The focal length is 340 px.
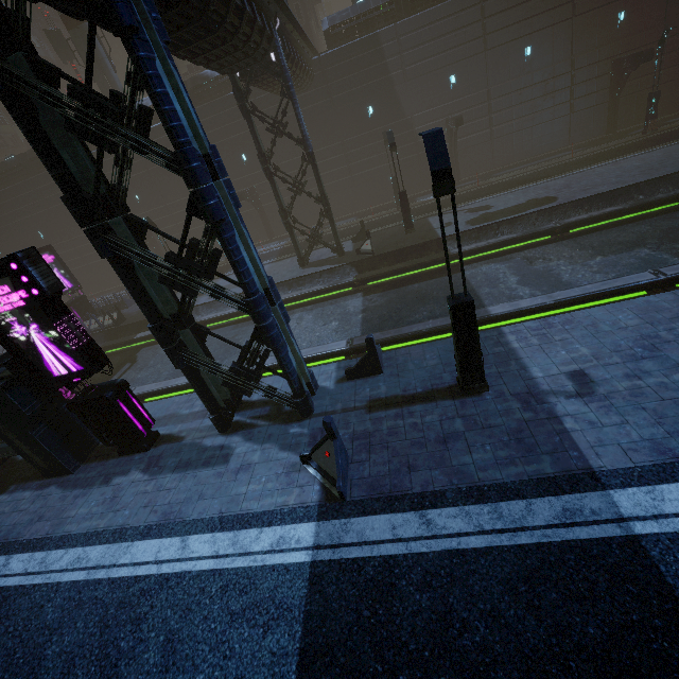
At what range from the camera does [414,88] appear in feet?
88.8

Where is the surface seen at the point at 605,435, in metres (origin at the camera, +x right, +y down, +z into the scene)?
(4.94, 1.79, 6.31)

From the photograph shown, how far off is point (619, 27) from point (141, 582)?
132ft

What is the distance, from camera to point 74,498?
30.9ft

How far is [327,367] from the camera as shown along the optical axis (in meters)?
11.1

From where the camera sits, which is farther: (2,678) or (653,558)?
(2,678)

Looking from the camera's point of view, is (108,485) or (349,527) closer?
(349,527)

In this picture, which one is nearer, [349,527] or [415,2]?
[349,527]

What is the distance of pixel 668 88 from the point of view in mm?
25938

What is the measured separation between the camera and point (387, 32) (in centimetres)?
2528

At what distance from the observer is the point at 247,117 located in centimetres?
1756

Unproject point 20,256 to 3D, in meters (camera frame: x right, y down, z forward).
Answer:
(-6.88, -1.80, 7.33)

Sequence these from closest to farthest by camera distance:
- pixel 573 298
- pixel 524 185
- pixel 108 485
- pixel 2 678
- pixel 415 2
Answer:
pixel 2 678
pixel 108 485
pixel 573 298
pixel 524 185
pixel 415 2

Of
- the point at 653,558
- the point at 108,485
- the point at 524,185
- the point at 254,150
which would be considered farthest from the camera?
the point at 254,150

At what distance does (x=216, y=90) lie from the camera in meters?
28.5

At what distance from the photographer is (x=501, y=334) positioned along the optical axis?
9773 millimetres

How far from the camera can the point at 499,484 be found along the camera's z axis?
6145 millimetres

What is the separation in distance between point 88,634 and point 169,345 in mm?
5627

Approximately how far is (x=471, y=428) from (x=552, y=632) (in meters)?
3.54

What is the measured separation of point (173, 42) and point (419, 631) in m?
16.6

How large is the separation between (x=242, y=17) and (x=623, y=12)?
94.7ft

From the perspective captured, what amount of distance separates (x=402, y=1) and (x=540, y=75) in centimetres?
1172

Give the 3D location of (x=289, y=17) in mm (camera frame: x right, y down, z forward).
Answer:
(-2637, -16850, 17766)
